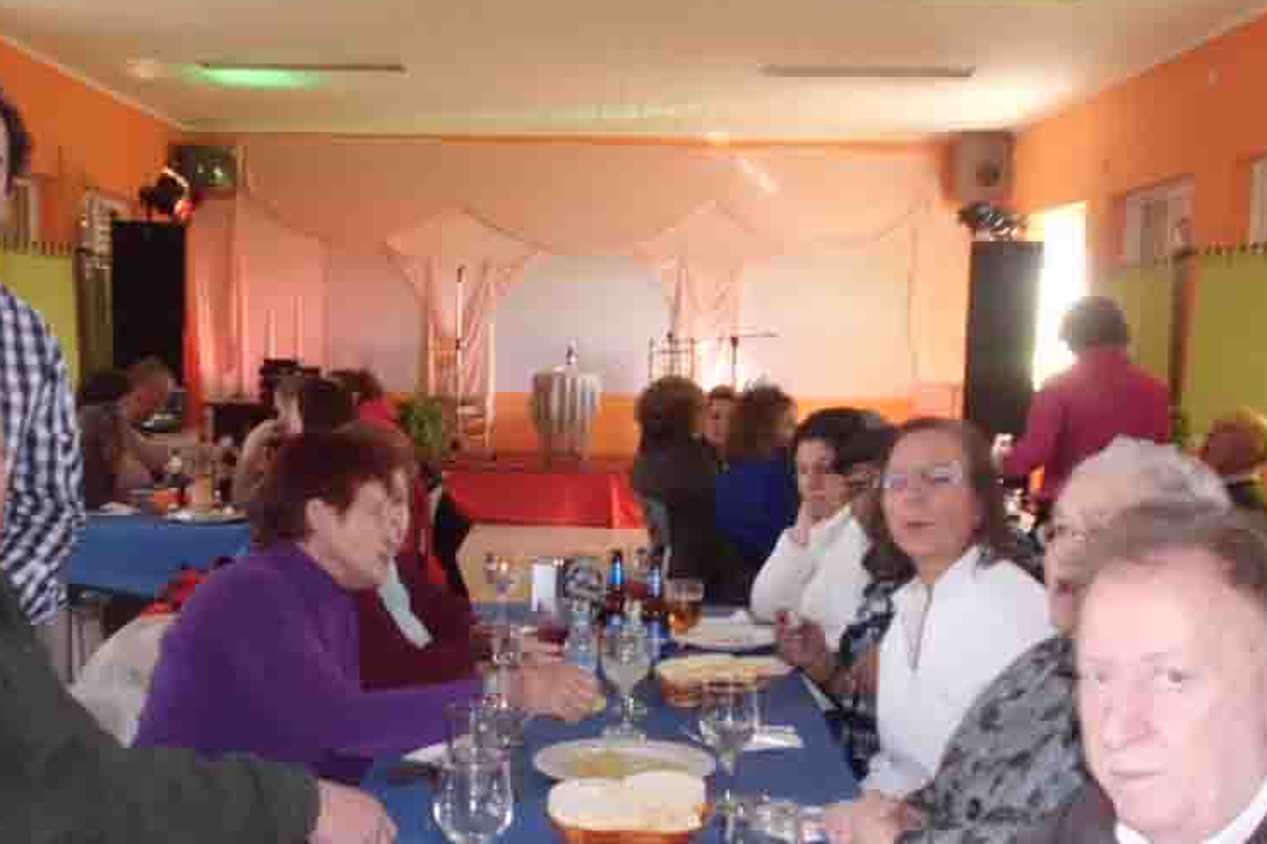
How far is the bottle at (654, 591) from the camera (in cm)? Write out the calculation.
Endpoints: (653, 548), (657, 635)
Actual span ≈ 17.1 cm
Apparent span = sqrt((657 - 653)^2 + (635 - 548)^2) = 87 px
Focal length ≈ 1630 px
Distance from the camera = focal length * actual span / apparent span = 1630 * 17.1 / 87 = 320.4 cm
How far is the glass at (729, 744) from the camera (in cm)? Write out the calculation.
Endpoints: (732, 681), (722, 813)
Actual span ≈ 17.1 cm
Apparent span = sqrt((732 - 722)^2 + (813 - 681)^2) = 132 px
Distance from the camera = focal length * actual span / apparent span = 1630 * 17.1 / 132 = 211.2 cm
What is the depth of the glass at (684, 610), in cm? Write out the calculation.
Endpoints: (683, 578), (683, 633)
Actual span ≈ 11.4 cm
Apparent span = 633 - 578 = 55 px
Distance from the camera = focal length * actual span / apparent span = 1630 * 11.4 / 55 = 337.9 cm
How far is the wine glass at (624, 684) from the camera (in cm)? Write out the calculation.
Endpoints: (625, 621), (625, 736)
Actual span ≈ 17.9 cm
Apparent span = 736 - 621 = 115 px
Distance from the camera = focal length * actual span / apparent span = 1630 * 17.9 / 115 = 253.7 cm
